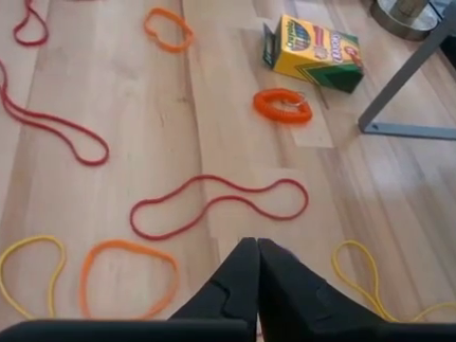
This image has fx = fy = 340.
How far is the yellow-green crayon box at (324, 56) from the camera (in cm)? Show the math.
Actual size ≈ 11.4 cm
Edges: (264, 38), (362, 68)
Size in pixels = √((362 - 264)² + (68 - 38)²) = 102 px
Distance from the camera = focal length · actual size / size in pixels = 340 · 11.4 / 102 = 38.0 cm
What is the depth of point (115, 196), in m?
0.251
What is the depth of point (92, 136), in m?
0.273
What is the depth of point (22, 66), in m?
0.294
